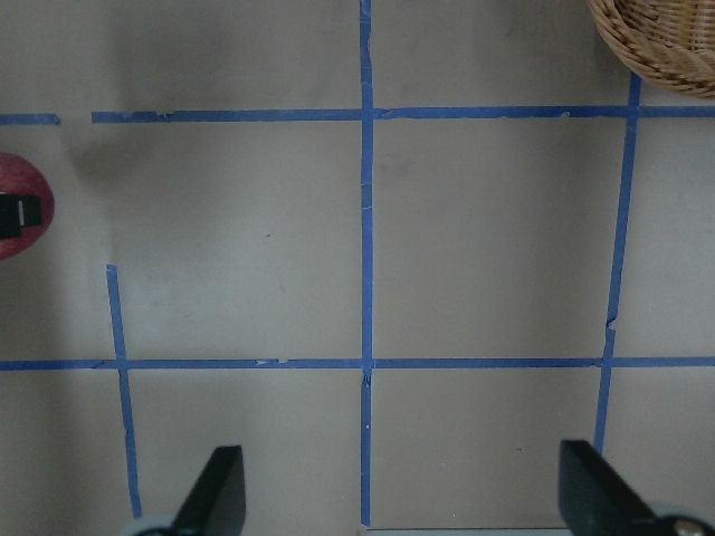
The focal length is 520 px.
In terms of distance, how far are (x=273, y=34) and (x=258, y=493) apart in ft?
1.495

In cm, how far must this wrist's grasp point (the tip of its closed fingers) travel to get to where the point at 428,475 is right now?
41.8

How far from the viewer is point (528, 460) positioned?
536 millimetres

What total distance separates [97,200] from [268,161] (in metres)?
0.166

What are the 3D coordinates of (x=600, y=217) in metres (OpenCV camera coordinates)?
(0.220, -0.044, 0.481)

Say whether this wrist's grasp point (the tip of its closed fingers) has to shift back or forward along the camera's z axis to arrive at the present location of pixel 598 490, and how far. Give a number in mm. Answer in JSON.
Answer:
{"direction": "back", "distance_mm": 38}

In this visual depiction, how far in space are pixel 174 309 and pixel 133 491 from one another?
0.212 m

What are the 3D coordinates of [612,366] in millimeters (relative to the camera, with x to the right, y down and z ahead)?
(247, 102, 513)

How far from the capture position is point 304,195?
0.480m

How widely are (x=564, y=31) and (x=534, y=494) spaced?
456 mm

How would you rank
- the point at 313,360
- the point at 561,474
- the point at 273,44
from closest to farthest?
1. the point at 561,474
2. the point at 273,44
3. the point at 313,360

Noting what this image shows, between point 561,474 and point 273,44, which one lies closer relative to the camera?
point 561,474

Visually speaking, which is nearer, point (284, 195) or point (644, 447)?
point (284, 195)

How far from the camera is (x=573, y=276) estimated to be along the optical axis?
0.494 meters

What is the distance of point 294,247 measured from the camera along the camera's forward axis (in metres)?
0.490

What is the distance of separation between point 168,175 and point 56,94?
0.395 ft

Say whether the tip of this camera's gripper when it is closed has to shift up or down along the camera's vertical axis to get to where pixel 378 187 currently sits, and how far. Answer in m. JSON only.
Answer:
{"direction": "up", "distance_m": 0.132}

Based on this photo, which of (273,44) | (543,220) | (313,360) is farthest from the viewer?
(313,360)

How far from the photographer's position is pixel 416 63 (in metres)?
0.454

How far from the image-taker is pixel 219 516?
0.122m

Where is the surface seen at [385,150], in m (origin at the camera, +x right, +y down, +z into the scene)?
(0.020, -0.104, 0.470)

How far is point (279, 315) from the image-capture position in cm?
50.5

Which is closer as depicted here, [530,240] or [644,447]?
[530,240]

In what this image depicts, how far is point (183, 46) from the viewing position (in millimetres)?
453

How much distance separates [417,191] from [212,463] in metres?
0.375

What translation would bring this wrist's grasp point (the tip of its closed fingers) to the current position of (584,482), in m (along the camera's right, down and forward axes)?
(0.044, -0.005, -0.031)

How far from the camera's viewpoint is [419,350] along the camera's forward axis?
511 mm
